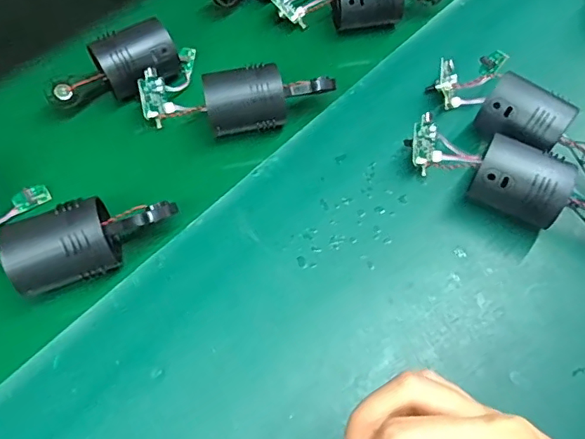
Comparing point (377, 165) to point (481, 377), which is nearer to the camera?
point (481, 377)

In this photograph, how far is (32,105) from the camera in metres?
0.494

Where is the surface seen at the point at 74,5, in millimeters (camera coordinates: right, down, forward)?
(-379, -373, 877)

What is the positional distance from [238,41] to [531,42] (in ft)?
1.027

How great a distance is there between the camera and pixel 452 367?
35.0 centimetres

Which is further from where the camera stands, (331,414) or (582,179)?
(582,179)

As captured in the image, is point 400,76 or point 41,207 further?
point 400,76

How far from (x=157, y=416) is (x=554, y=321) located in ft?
0.932

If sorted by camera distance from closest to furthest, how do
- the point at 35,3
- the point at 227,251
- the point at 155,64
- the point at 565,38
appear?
the point at 227,251
the point at 155,64
the point at 565,38
the point at 35,3

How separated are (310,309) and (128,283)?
0.136 meters

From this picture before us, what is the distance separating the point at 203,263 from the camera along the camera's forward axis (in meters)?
0.390

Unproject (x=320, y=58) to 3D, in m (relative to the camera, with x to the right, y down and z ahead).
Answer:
(0.032, -0.182, 0.559)

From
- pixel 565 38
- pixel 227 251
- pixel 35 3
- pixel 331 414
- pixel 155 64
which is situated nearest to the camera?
pixel 331 414

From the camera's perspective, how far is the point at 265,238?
1.307ft

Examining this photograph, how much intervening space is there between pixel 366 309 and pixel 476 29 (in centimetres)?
34.6

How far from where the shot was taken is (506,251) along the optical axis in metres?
0.389

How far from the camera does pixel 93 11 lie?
0.899m

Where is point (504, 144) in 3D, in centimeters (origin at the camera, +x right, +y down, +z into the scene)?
(16.3, -5.8, 37.9)

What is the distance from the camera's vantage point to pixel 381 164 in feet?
1.412

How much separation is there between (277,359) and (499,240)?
19.3 cm

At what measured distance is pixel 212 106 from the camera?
416mm

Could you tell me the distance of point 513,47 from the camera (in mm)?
517

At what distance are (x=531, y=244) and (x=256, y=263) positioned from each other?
215mm
